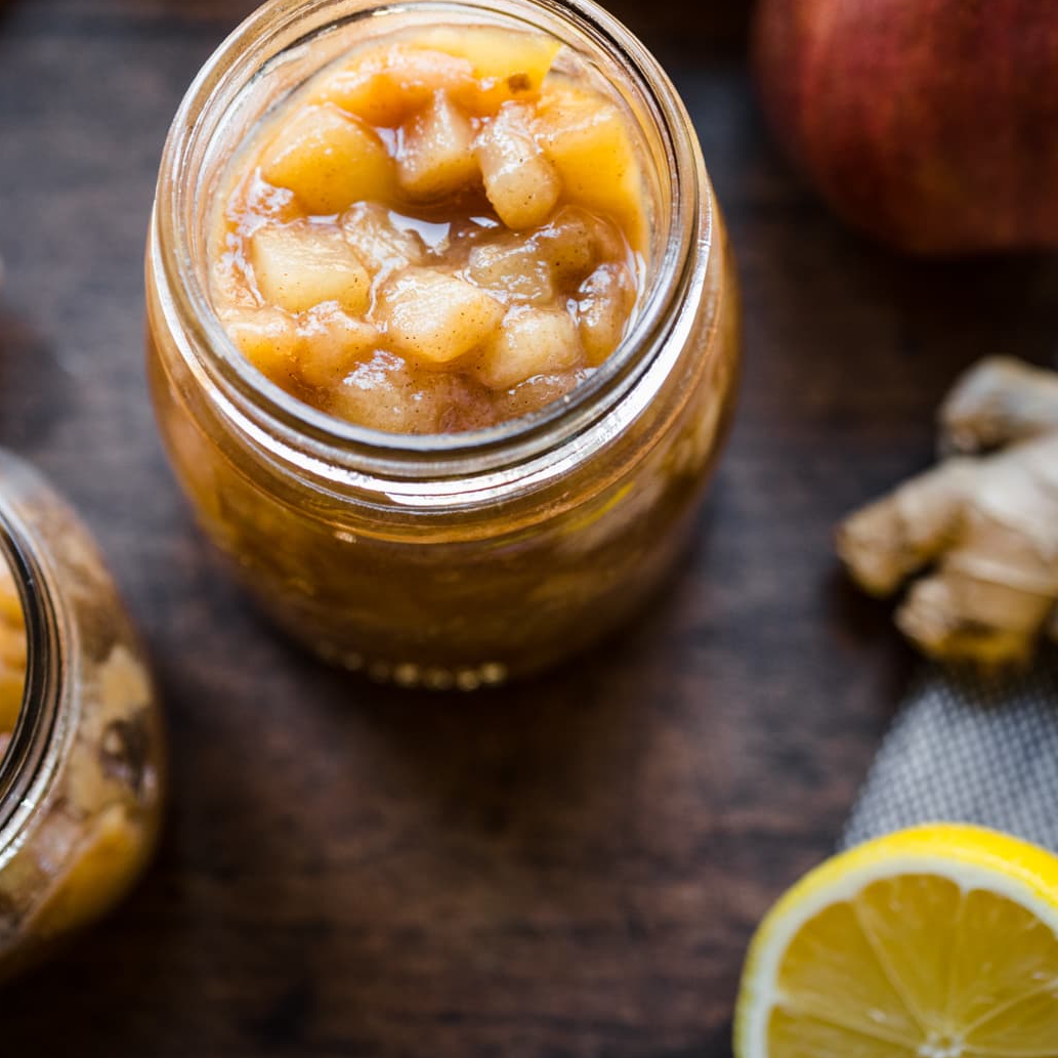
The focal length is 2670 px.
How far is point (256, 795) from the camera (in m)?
0.418
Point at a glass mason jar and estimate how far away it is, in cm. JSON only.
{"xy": [463, 496], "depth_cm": 33.5}
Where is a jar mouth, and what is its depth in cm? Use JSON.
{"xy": [366, 9], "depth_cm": 37.2}
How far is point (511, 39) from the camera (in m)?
0.366
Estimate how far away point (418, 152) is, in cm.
35.5
